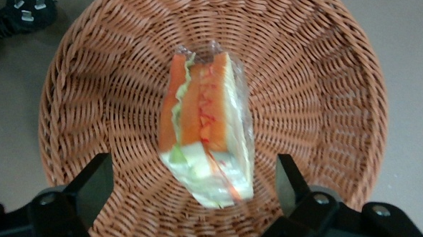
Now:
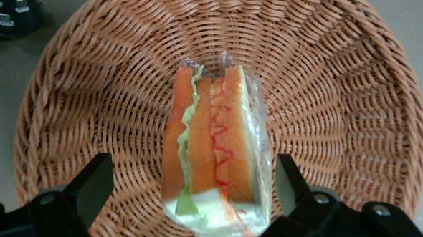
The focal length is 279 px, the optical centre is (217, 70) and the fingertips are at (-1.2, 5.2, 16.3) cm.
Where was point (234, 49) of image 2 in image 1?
[222, 38]
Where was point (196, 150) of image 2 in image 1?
[186, 117]
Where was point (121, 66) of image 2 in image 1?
[125, 54]
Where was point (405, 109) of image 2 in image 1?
[368, 88]
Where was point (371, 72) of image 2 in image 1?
[340, 57]
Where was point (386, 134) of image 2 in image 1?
[354, 111]
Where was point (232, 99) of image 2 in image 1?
[217, 79]
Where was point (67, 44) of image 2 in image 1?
[80, 35]
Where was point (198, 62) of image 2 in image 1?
[191, 50]
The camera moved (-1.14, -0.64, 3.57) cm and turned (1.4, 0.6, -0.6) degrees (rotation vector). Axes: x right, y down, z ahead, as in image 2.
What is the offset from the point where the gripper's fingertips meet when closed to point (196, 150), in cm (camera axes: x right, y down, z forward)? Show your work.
Same point in image 1: (186, 117)
Lens distortion: small
Corrected for the turn = (186, 117) rotated by (-1.4, -0.6, 0.6) degrees = (182, 124)
Disparity in y = 124 - 150 = -26 px
Pixels from centre = 124 - 70 = 54 px
Depth = (focal length * move down - pixels from centre * move ahead) / disparity = (279 * (-0.64) - 54 * 3.57) / (-26) = (-178.56 - 192.78) / (-26) = -371.34 / (-26) = 14.3 cm
Right of the camera = (x - centre x) * depth / focal length = (196 - 217) * 14.3 / 279 = -1.1 cm
Down from the camera = (y - centre y) * depth / focal length = (150 - 70) * 14.3 / 279 = 4.1 cm
Offset = (right, down, depth) - fingertips = (-1.1, 4.1, 14.3) - (-1.2, 5.2, 16.3) = (0.1, -1.1, -2.0) cm
Between the fingers? maybe
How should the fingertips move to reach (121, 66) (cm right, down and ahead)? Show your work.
Same point in image 1: (125, 54)
Lens distortion: small
Corrected for the turn = (125, 54) rotated by (-1.4, -0.6, 0.6) degrees = (122, 60)
Disparity in y = 60 - 66 = -6 px, too small to triangulate
Depth by eye ≈ 22.7 cm
Right of the camera = (x - centre x) * depth / focal length = (121 - 217) * 22.7 / 279 = -7.8 cm
Down from the camera = (y - centre y) * depth / focal length = (66 - 70) * 22.7 / 279 = -0.3 cm
Offset = (right, down, depth) - fingertips = (-7.8, -0.3, 22.7) - (-1.2, 5.2, 16.3) = (-6.6, -5.5, 6.4) cm
Between the fingers? no
